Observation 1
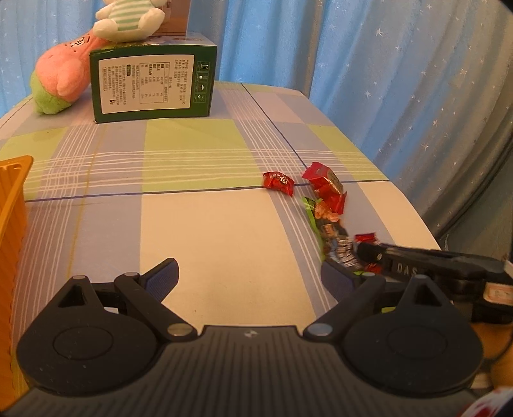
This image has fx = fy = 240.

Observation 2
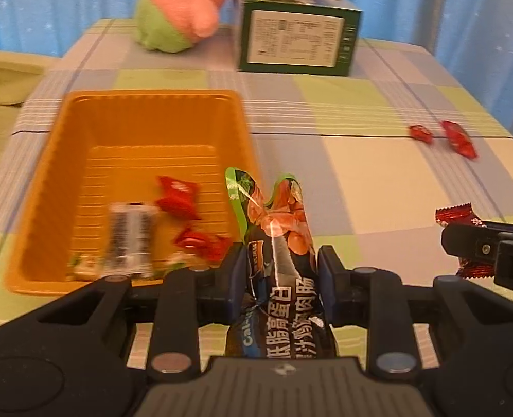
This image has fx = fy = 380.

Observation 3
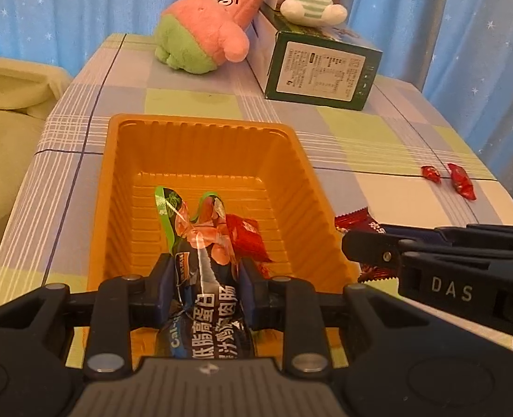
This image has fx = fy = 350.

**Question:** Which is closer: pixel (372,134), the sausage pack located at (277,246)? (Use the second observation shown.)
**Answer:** sausage pack located at (277,246)

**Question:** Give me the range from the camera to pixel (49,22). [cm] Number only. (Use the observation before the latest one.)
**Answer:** 104.4

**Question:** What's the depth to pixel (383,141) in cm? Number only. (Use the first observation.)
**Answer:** 81.6

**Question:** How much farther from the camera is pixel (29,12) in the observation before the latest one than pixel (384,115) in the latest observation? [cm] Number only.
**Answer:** 35.5

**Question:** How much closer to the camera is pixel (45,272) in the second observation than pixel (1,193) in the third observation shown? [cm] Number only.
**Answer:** 40.6

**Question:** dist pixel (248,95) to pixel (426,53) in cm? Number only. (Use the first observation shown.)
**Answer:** 64.6

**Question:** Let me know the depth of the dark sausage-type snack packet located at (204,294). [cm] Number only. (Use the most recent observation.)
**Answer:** 13.2

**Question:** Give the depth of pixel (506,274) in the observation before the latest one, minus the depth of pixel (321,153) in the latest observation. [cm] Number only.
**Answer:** -36.4

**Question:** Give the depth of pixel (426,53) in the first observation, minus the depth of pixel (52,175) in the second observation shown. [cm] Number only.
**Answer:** 18.4

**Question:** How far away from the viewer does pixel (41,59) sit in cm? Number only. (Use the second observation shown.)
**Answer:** 97.1

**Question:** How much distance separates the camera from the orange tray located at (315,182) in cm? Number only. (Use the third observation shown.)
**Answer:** 35.8

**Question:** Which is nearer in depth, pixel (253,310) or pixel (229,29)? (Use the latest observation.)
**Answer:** pixel (253,310)

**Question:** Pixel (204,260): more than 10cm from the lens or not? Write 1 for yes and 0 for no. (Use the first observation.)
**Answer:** 1

